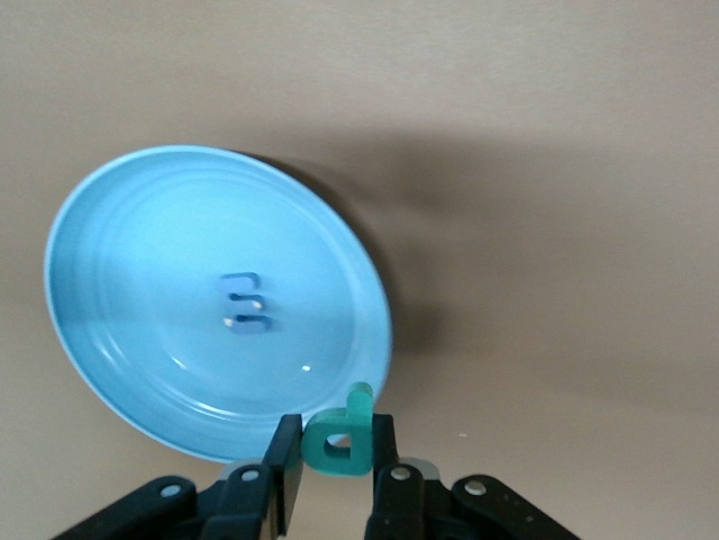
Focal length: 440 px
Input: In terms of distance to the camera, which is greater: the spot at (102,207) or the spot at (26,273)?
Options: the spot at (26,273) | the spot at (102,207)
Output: the spot at (26,273)
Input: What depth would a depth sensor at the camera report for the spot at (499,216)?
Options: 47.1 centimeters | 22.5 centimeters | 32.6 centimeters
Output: 22.5 centimeters
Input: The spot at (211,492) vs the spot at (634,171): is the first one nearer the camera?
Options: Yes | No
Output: Yes
